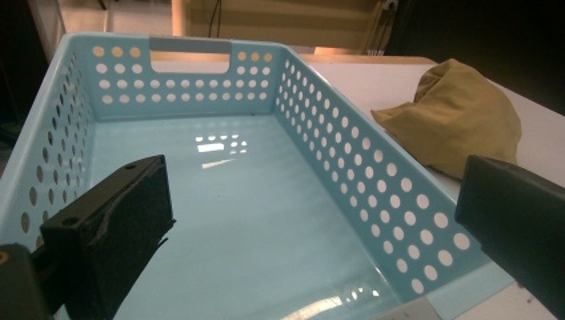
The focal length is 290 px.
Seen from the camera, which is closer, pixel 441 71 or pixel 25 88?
pixel 441 71

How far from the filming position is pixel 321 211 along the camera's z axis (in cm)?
25.1

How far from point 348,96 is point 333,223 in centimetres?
27.1

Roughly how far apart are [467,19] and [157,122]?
1.375m

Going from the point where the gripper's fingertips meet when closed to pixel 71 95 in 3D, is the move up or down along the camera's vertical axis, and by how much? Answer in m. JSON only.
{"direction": "up", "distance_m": 0.050}

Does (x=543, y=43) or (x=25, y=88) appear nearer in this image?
(x=543, y=43)

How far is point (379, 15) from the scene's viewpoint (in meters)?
1.848

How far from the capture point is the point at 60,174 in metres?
0.175

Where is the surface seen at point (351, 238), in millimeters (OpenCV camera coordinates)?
(55, 63, 234)

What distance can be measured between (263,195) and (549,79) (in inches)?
43.48

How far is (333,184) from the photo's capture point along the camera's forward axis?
0.266 m

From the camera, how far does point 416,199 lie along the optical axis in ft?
0.628

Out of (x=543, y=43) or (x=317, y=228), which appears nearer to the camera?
(x=317, y=228)

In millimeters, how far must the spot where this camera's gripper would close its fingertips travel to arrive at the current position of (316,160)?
177

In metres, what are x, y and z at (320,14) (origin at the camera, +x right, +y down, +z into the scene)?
(0.229, -0.885, 1.743)

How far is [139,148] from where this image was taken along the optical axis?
27.2 cm

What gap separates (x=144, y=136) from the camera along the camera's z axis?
28.7 centimetres

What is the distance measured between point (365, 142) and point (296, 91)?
11.4cm

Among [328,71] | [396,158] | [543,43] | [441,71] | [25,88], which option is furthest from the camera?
[25,88]

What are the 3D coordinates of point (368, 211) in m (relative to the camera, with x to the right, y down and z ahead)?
(0.068, 0.041, 0.230)

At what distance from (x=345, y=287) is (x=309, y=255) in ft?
0.109

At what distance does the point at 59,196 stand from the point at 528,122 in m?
0.674

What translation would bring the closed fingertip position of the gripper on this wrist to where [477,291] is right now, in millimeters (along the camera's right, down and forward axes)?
(79, 58, 20)

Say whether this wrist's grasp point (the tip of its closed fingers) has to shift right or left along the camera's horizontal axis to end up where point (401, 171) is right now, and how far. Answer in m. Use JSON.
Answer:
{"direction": "right", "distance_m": 0.073}

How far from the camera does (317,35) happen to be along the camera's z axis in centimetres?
182.4

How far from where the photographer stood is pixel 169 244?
20.5 centimetres

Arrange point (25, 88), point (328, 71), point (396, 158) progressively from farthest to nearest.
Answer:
1. point (25, 88)
2. point (328, 71)
3. point (396, 158)
